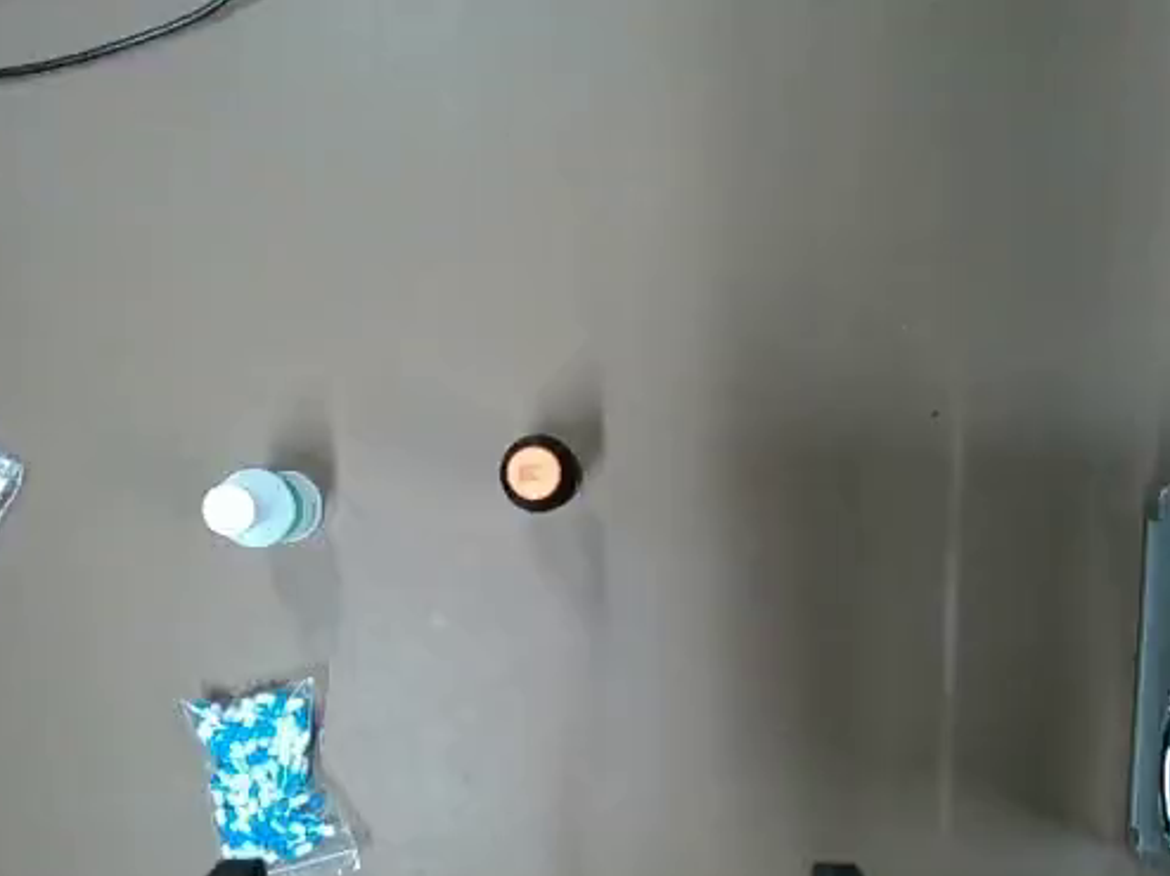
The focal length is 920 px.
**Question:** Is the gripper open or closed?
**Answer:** It looks open, with its two dark tips far apart at the bottom edge.

**Question:** Can I get the width of the smooth round bottle seen at (264, 510), in metres? Number only.
**Answer:** 0.048

**Question:** Which of the dark vial seen at (538, 477) and the speckled blue-white packet seen at (275, 775) is at the front, depth-wise?
**Answer:** dark vial

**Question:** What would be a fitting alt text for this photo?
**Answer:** An overhead view of a grey surface with a pale bottle, a dark round object with an orange top, and a bag of blue and white pieces.

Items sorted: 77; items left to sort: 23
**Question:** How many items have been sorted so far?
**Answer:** 77 items

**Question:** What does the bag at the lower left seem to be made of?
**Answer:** Clear plastic

